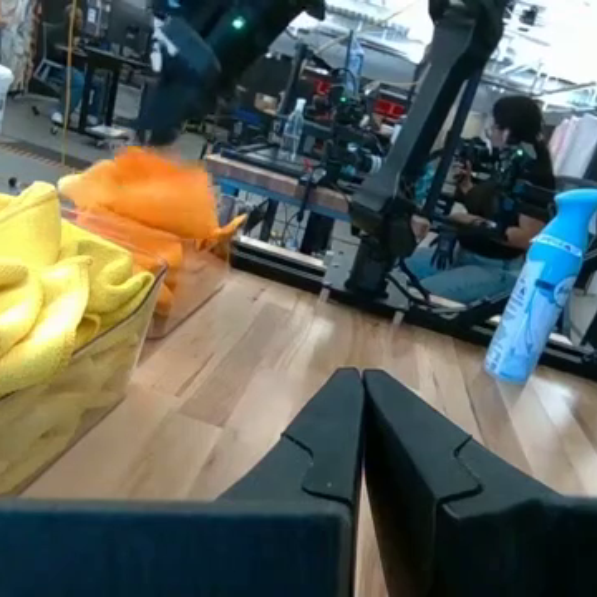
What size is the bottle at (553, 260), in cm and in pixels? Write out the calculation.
True span ≈ 24.5 cm
Endpoints: (501, 381), (585, 188)
Span in pixels = √((585 − 501)² + (381 − 188)²) = 210 px
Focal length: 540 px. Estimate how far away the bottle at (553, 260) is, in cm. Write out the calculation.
Depth = focal length × true span / span in pixels = 540 × 24.5 / 210 = 63.0 cm
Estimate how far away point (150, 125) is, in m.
0.523
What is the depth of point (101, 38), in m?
4.220
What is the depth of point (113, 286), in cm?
35.9
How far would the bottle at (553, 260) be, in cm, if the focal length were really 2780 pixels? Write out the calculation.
Depth = focal length × true span / span in pixels = 2780 × 24.5 / 210 = 324.3 cm
